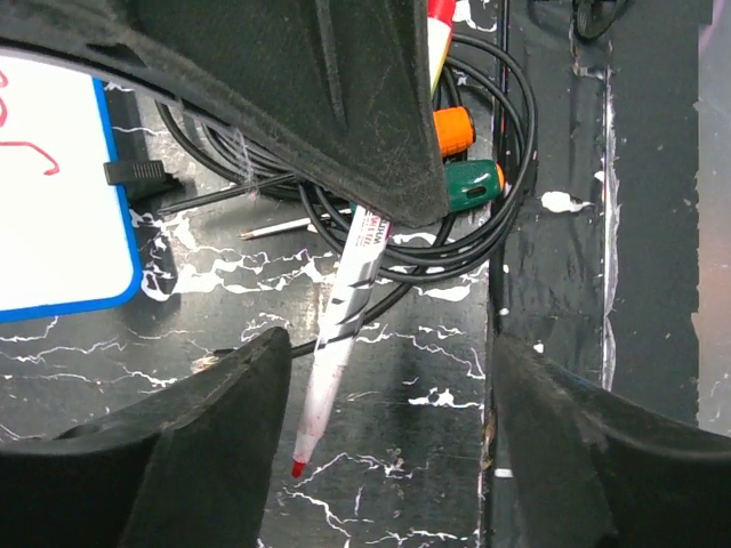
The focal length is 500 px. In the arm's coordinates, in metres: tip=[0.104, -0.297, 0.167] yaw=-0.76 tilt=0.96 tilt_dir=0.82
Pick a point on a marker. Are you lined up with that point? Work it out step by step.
Marker: pixel (340, 320)
Where the gripper would land if lowered vertically: (398, 328)
Offset right in the picture ≈ -0.012 m
Offset up in the picture ≈ 0.005 m
Picture right, in the arm's axes = (cos(yaw), sin(yaw)) = (cos(-0.76), sin(-0.76)) = (0.725, -0.689)
Picture up, in the arm's axes = (-sin(yaw), cos(yaw)) = (0.689, 0.725)
Move = offset right * picture right + offset up * picture up = -0.012 * (0.725, -0.689) + 0.005 * (0.689, 0.725) = (-0.005, 0.012) m
Target = tip + move = (0.104, -0.297) + (-0.005, 0.012) = (0.099, -0.285) m
Distance to move = sqrt((-0.005)^2 + 0.012^2) = 0.013 m
Lined up (within 0.02 m)? 0.013 < 0.02, so yes
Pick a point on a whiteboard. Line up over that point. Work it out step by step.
Whiteboard: pixel (27, 233)
Where the gripper would land if lowered vertically: (398, 328)
Offset right in the picture ≈ -0.185 m
Offset up in the picture ≈ 0.048 m
Picture right, in the arm's axes = (cos(yaw), sin(yaw)) = (cos(-0.76), sin(-0.76)) = (0.725, -0.689)
Picture up, in the arm's axes = (-sin(yaw), cos(yaw)) = (0.689, 0.725)
Move = offset right * picture right + offset up * picture up = -0.185 * (0.725, -0.689) + 0.048 * (0.689, 0.725) = (-0.101, 0.162) m
Target = tip + move = (0.104, -0.297) + (-0.101, 0.162) = (0.003, -0.135) m
Distance to move = sqrt((-0.101)^2 + 0.162^2) = 0.191 m
Already lined up (within 0.02 m)? 0.191 >= 0.02, so no
